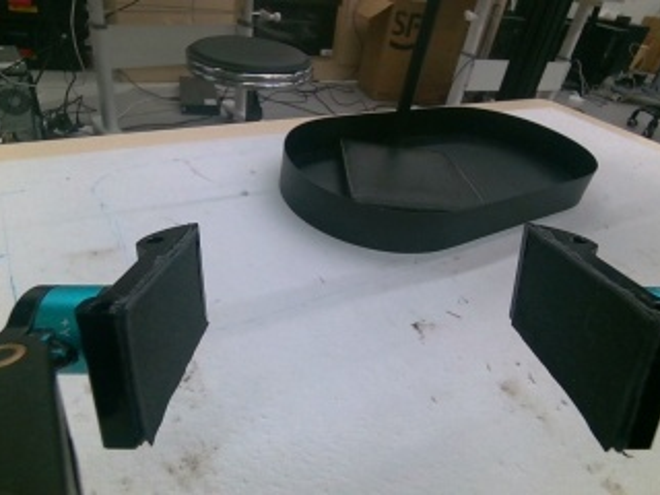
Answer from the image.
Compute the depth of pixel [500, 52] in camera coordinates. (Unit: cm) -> 237.7
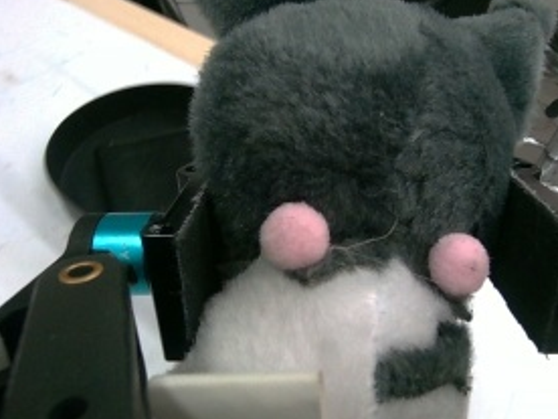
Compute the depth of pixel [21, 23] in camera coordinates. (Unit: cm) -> 50.5
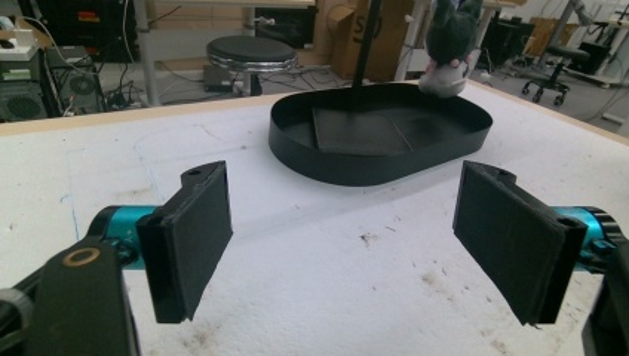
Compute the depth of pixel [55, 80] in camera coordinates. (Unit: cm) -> 127.5
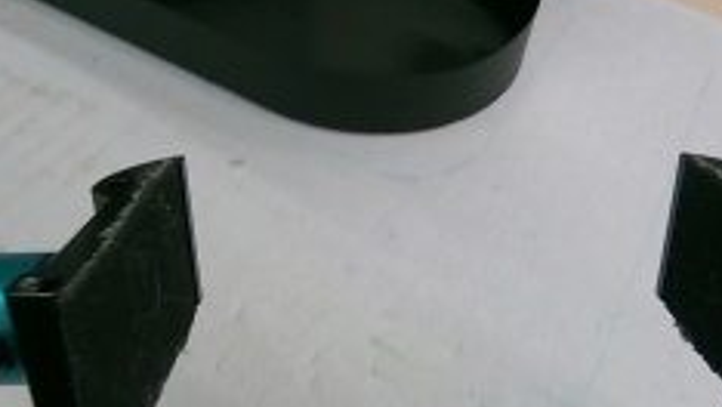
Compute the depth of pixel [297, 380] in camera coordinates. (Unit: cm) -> 19.8
